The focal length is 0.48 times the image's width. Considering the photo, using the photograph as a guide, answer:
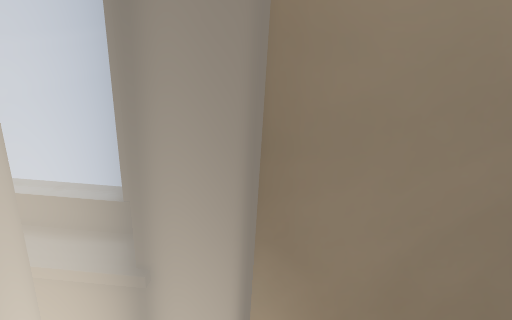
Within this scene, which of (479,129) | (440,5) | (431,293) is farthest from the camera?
(431,293)

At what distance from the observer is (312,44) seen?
0.27m

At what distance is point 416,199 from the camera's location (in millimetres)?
309

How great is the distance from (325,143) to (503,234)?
0.25 metres

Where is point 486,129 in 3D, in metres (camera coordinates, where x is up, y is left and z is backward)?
(0.033, -0.252, -0.281)

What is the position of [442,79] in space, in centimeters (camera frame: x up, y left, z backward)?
(8.4, -19.6, -26.9)

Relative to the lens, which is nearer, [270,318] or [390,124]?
[390,124]

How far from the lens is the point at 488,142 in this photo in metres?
0.28

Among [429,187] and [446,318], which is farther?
[446,318]

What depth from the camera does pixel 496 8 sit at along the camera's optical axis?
9.77 inches

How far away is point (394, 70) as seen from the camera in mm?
269

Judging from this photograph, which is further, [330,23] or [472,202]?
[472,202]

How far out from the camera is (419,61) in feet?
0.87

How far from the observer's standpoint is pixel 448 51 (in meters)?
0.26

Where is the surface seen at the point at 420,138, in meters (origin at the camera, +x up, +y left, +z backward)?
(0.024, -0.185, -0.288)

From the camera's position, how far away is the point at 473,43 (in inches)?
10.15

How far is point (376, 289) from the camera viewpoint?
35.0 cm

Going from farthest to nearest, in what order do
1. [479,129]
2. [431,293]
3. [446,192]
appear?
[431,293], [446,192], [479,129]

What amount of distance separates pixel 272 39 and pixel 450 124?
0.21 meters

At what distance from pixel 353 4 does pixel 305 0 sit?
1.87 inches

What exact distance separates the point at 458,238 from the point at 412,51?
0.24m

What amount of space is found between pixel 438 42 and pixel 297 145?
0.573 ft

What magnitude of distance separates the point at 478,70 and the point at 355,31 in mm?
134
